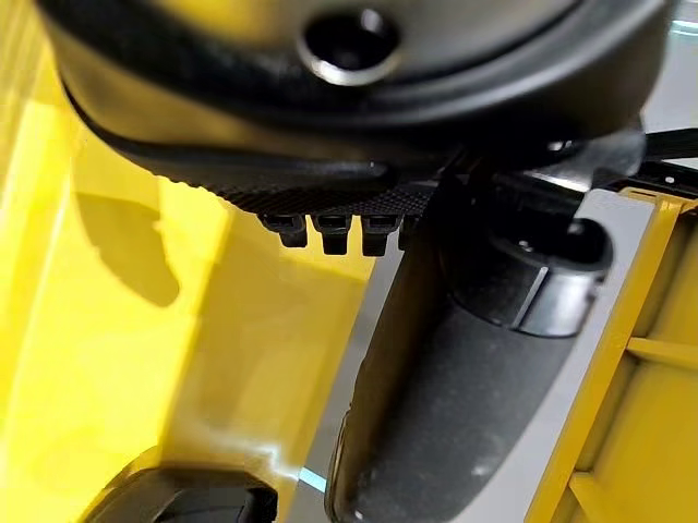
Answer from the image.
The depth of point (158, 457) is 245 mm.
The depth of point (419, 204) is 73 mm.
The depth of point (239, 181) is 61 mm.
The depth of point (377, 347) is 71 mm.
